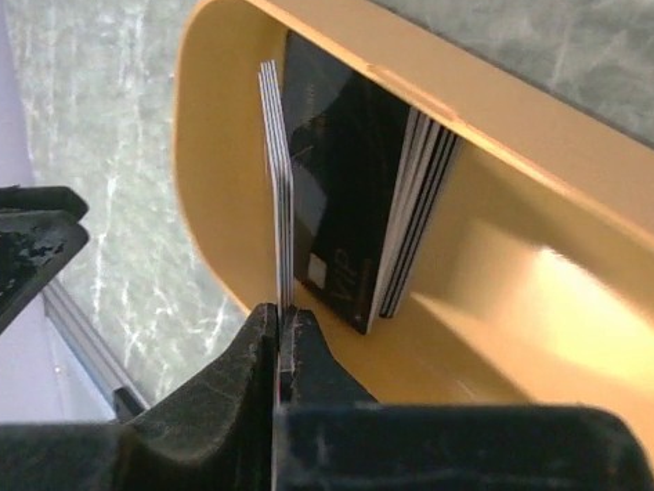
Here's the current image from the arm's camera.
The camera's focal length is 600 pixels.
foreground pick, pixel x=161, y=170 vs pixel x=421, y=161: pixel x=421, y=161
pixel x=15, y=20 or pixel x=629, y=369 farther away: pixel x=15, y=20
pixel x=133, y=201 vs pixel x=524, y=184 farther: pixel x=133, y=201
d(pixel x=15, y=20, pixel x=628, y=411): 489mm
measured distance pixel x=629, y=369 to pixel x=421, y=161: 75mm
